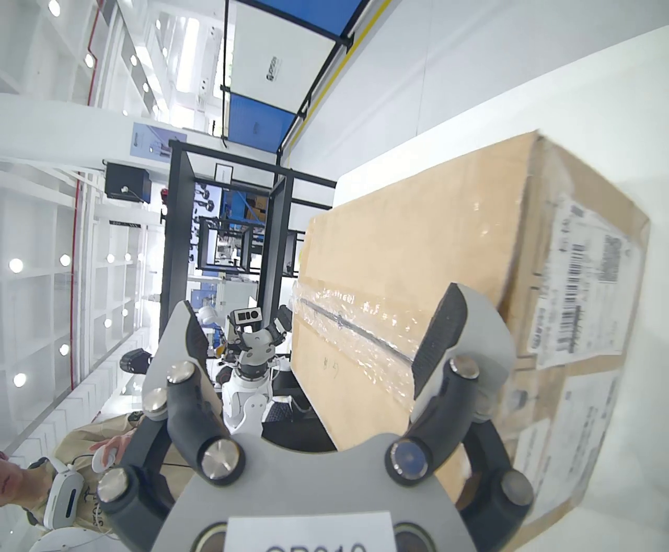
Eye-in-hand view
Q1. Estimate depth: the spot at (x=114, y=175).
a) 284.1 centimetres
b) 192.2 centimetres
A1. a

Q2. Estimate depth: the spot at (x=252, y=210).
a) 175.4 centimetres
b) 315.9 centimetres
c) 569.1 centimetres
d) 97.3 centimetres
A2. b

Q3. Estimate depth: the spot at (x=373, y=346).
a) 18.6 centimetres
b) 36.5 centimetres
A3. a

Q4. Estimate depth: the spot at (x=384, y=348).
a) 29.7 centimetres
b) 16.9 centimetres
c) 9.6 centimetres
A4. b

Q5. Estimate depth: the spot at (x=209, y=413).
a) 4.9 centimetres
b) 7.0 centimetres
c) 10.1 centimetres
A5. b

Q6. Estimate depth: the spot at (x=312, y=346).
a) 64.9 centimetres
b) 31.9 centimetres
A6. b

